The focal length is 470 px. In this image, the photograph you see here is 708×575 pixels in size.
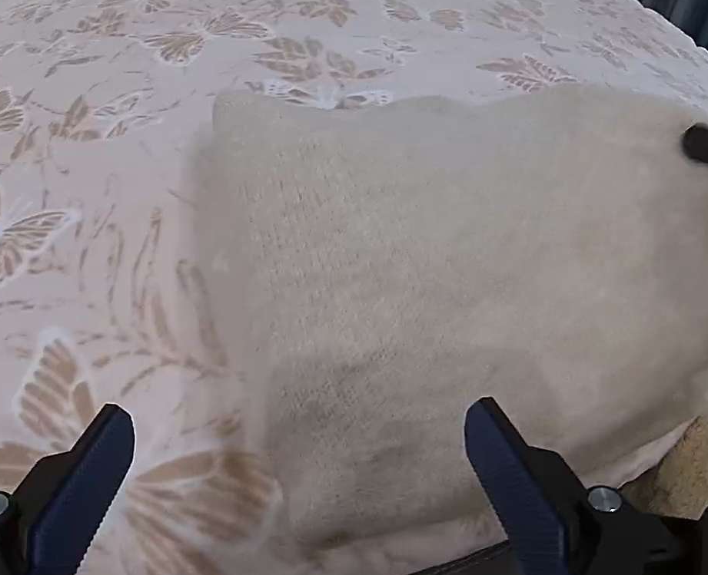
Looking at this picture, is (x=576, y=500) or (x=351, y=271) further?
(x=351, y=271)

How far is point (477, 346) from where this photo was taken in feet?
0.619

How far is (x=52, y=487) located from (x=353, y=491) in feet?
0.380

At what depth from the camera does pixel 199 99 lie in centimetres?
35.8

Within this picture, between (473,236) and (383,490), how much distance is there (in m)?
0.121

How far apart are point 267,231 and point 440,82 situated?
0.980 feet

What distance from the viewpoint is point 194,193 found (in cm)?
28.6

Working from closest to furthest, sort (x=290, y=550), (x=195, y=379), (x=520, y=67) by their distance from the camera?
1. (x=290, y=550)
2. (x=195, y=379)
3. (x=520, y=67)

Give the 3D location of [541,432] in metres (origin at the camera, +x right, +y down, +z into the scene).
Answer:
(0.077, 0.058, 0.176)

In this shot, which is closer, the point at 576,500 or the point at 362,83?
the point at 576,500

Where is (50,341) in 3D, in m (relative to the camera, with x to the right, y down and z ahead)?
(-0.155, 0.029, 0.206)

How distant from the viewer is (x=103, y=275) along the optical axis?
237mm

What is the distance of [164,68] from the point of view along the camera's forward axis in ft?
1.284

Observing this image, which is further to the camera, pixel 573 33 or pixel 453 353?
pixel 573 33

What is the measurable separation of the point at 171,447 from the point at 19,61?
19.34 inches

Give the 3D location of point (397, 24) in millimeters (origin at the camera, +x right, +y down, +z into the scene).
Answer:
(60, -317, 513)

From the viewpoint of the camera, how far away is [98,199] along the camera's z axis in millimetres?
273

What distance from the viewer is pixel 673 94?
0.554 m

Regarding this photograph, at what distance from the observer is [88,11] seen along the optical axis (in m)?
0.491

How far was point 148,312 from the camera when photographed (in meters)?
0.227

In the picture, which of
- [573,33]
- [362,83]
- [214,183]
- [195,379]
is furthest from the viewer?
[573,33]

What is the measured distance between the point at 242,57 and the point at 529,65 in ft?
1.088

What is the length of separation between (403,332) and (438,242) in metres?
0.050
